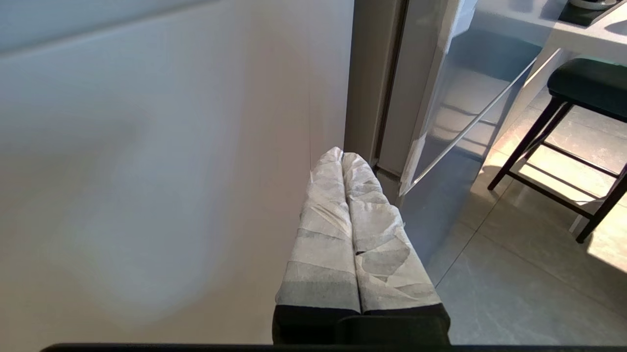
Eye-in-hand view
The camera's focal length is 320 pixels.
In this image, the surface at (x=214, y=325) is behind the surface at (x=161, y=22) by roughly 8.9 inches.
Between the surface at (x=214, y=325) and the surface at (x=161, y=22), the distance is 14.4 inches.
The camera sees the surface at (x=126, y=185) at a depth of 9.0 inches.
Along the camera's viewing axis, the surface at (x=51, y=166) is 7.4 inches out.
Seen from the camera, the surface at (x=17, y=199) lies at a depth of 7.2 inches.
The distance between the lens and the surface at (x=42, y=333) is 9.3 inches.
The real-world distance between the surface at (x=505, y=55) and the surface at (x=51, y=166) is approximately 23.5 inches.
